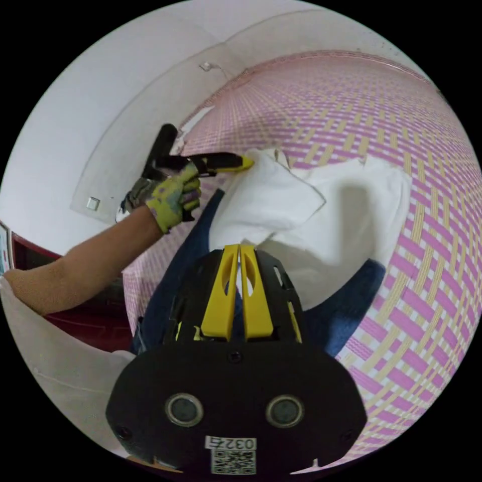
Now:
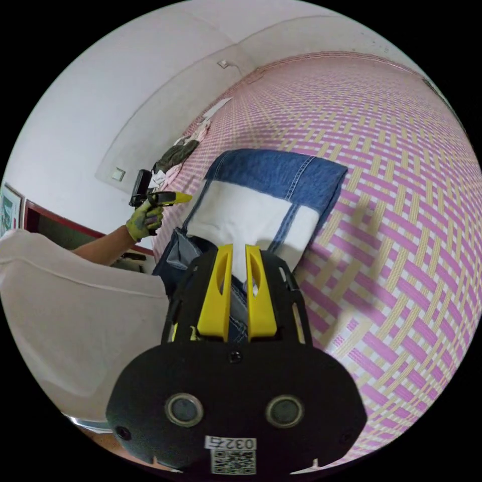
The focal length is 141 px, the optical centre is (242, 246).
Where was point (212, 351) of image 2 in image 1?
on the gripper
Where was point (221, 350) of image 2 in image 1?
on the gripper
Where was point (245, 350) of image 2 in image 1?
on the gripper
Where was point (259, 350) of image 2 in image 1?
on the gripper
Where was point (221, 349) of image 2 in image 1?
on the gripper
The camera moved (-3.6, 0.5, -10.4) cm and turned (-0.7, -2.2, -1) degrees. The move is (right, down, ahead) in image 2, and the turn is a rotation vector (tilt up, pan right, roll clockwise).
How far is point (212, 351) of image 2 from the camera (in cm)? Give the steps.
In image 1: it moves with the camera, so can't triangulate
Estimated depth ≈ 4.5 cm
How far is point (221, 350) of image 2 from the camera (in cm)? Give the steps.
In image 1: it moves with the camera, so can't triangulate
Estimated depth ≈ 4.6 cm
